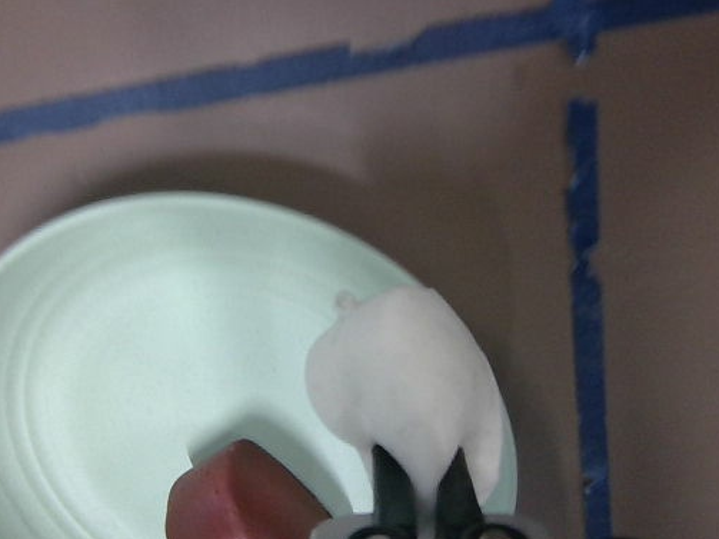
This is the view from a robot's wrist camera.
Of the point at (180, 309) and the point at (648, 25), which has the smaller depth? In the comparison between the point at (180, 309) and the point at (648, 25), the closer to the camera is the point at (648, 25).
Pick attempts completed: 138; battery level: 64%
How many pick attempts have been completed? 138 pick attempts have been completed.
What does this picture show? A gripper holds a soft white object over a pale green plate with a red object near it, on a brown surface marked with blue tape.
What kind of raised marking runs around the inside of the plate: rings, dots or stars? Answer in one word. Rings
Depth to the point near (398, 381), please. The point near (398, 381) has a depth from the camera of 0.156 metres.
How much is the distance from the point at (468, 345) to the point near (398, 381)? Between the point at (468, 345) and the point near (398, 381), the distance is 0.025 metres.
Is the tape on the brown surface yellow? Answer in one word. No
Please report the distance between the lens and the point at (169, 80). The depth of the point at (169, 80) is 0.200 metres.
